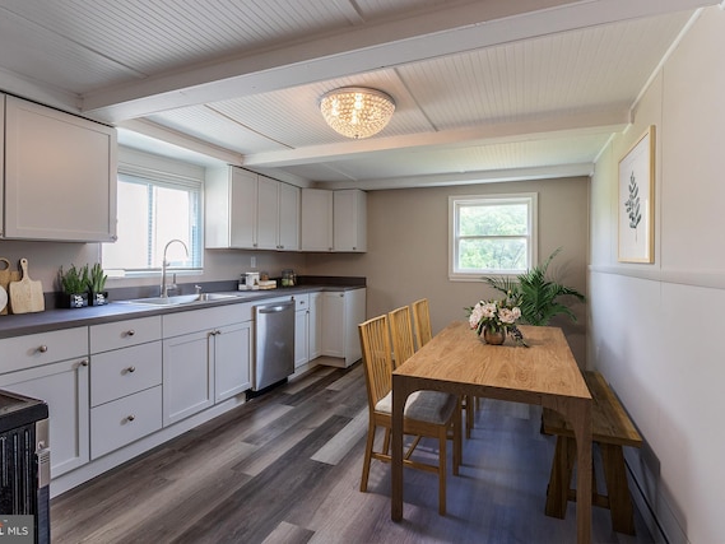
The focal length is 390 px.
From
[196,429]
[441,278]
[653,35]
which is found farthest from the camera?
[441,278]

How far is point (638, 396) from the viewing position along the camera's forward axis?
2.19 meters

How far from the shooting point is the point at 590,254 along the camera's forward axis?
4.00 metres

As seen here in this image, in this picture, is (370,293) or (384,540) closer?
(384,540)

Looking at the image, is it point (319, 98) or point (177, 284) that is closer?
point (319, 98)

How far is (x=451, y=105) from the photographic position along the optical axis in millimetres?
2446

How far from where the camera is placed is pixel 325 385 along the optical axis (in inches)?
153

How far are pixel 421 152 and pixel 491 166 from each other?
1078 mm

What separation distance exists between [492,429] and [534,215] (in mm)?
2459

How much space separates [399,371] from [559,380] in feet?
2.34

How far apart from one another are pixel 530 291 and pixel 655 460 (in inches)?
86.2

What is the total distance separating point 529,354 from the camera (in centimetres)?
221

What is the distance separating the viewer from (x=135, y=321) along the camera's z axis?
7.63 feet

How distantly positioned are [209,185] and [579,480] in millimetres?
3507

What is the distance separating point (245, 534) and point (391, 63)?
222cm

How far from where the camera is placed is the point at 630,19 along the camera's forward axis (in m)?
1.42

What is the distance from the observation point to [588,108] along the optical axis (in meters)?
2.51

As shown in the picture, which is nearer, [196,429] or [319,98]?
[319,98]

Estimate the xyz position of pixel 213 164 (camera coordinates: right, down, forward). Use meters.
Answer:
(-1.37, -0.98, 3.55)

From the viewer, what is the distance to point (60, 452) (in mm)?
1943

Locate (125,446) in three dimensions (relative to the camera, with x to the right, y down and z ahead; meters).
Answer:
(-1.43, 1.05, 2.31)

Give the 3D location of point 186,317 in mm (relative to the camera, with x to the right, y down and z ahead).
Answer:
(-1221, 318, 2675)

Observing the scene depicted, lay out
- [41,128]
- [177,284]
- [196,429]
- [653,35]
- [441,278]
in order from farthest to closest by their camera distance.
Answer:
[441,278] → [177,284] → [196,429] → [41,128] → [653,35]
